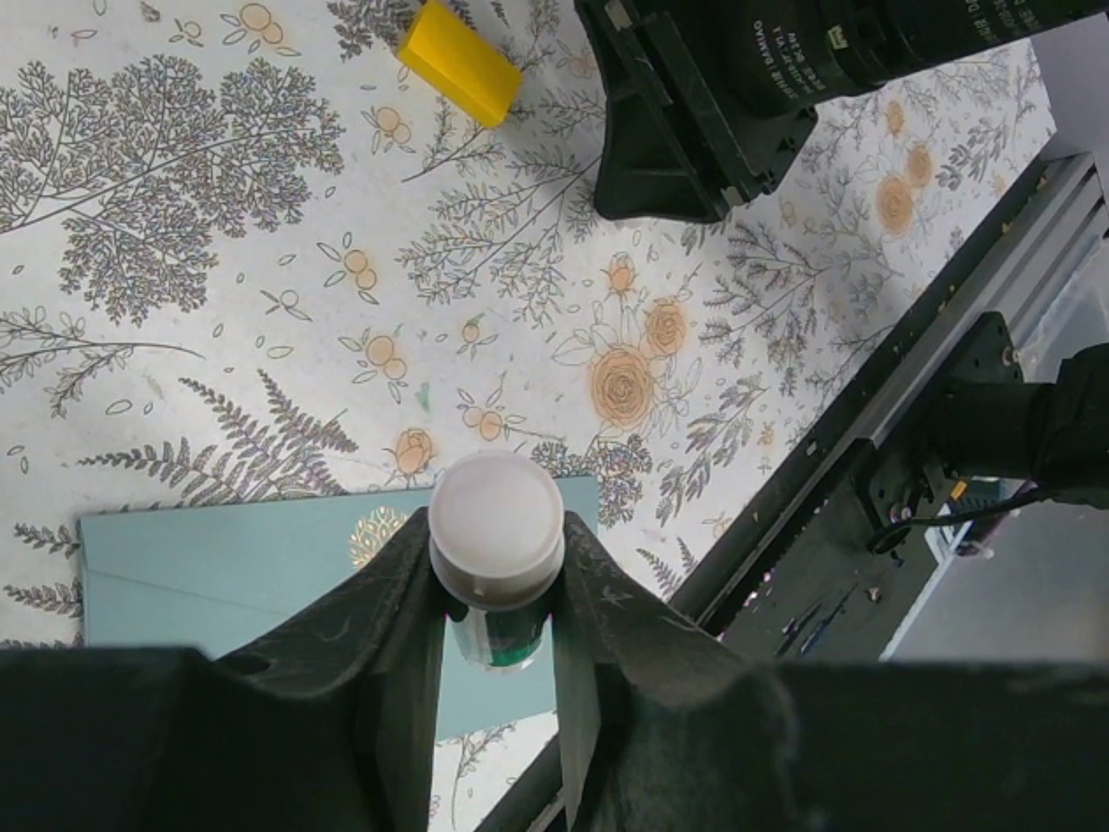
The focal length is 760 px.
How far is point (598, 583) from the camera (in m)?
0.102
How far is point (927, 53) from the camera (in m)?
0.218
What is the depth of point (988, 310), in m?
0.548
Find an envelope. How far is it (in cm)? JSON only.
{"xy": [201, 572], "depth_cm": 27.3}
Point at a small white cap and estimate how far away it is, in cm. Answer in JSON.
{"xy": [496, 505], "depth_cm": 10.9}
